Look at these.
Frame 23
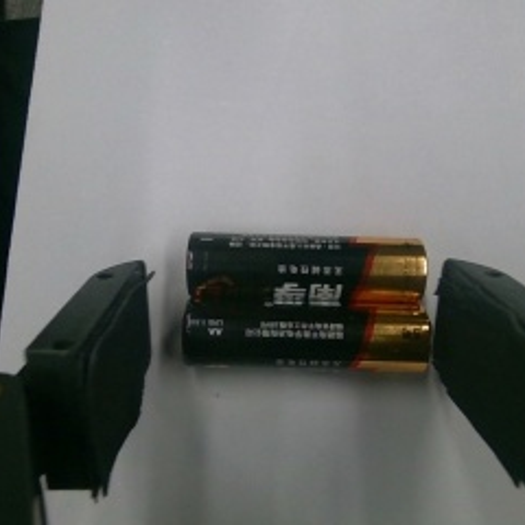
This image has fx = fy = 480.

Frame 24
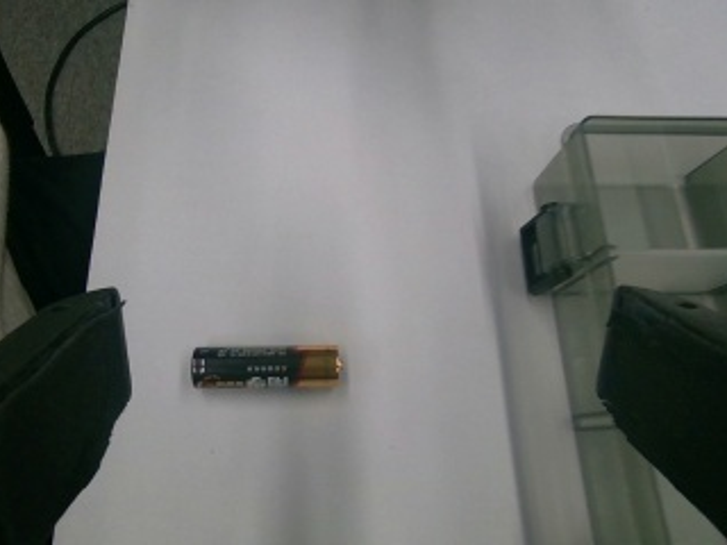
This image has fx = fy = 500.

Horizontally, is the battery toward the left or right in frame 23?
right

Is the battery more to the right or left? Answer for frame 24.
left

